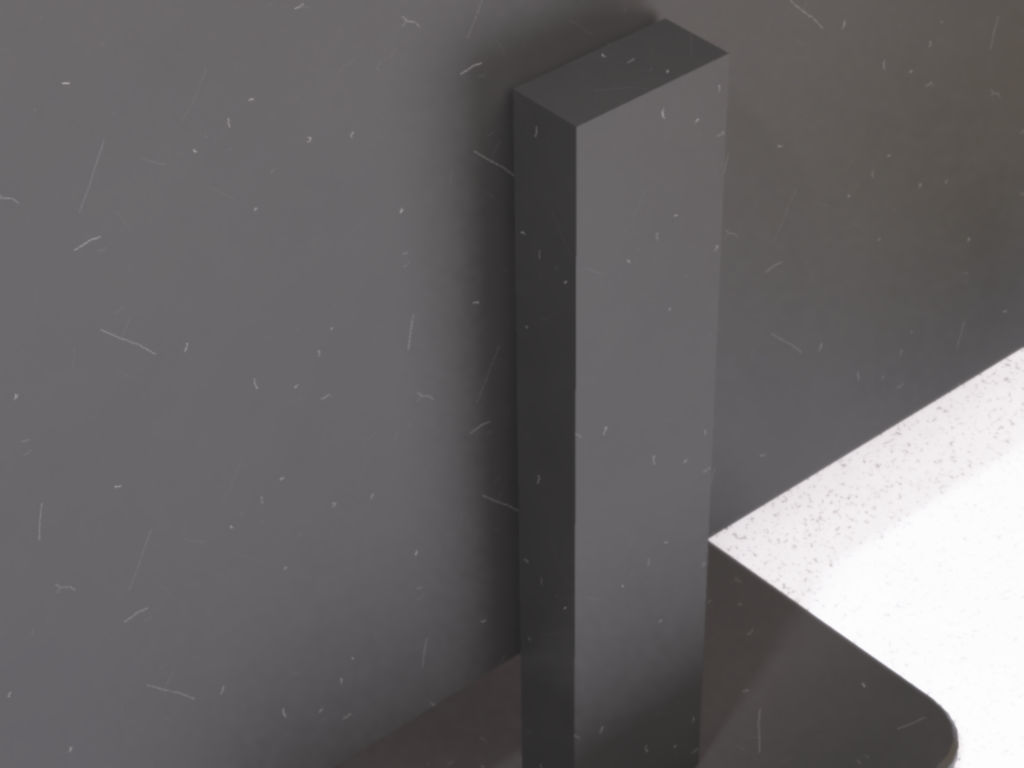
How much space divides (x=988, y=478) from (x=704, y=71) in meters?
0.346

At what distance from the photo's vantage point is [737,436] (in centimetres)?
86.9

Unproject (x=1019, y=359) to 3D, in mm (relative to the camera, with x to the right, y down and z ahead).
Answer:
(202, -10, 1083)

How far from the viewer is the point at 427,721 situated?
91.2 cm

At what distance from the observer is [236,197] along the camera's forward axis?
67.0 centimetres

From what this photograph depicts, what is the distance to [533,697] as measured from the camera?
2.777 feet

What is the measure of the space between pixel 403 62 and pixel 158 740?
0.659 ft

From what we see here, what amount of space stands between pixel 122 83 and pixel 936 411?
50.6cm

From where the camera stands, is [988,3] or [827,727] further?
[827,727]

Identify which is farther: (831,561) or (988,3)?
(831,561)

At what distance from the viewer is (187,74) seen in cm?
64.0

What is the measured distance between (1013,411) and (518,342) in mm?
349

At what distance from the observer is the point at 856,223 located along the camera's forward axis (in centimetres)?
85.7

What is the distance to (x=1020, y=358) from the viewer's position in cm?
108.4

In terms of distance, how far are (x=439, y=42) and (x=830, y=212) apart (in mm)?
195

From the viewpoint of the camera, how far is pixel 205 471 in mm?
708

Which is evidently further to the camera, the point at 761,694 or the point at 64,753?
the point at 761,694

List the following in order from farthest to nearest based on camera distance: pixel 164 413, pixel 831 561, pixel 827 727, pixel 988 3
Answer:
pixel 831 561
pixel 827 727
pixel 988 3
pixel 164 413

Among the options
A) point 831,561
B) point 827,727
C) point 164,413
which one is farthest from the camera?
point 831,561

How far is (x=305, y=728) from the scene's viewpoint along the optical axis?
2.586ft

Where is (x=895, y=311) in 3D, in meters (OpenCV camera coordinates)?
(0.126, -0.024, 0.897)

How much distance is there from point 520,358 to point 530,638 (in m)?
0.106

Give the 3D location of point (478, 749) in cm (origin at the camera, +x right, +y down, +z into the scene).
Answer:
(-1.1, 12.1, 90.2)
